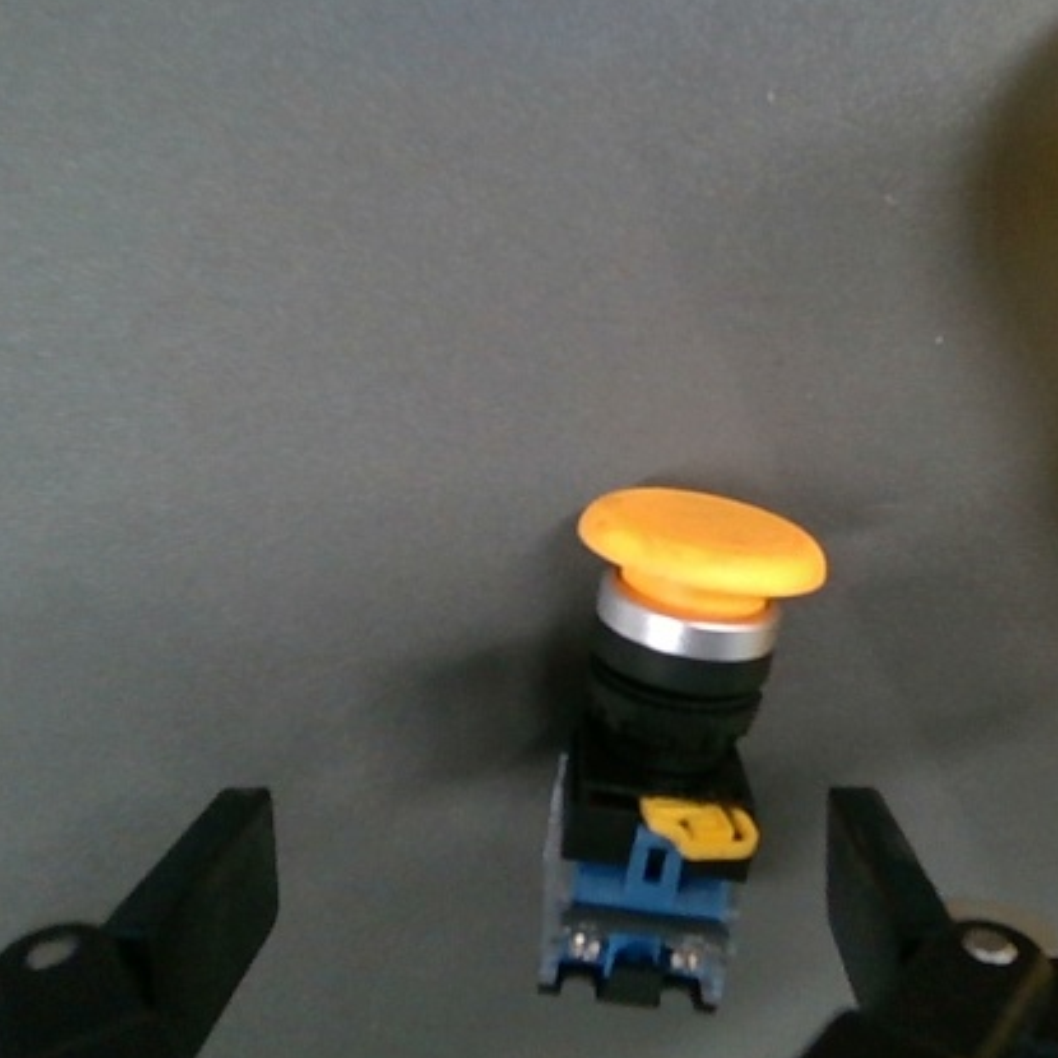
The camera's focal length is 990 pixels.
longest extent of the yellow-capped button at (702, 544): 39 millimeters
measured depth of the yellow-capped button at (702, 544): 149 millimeters
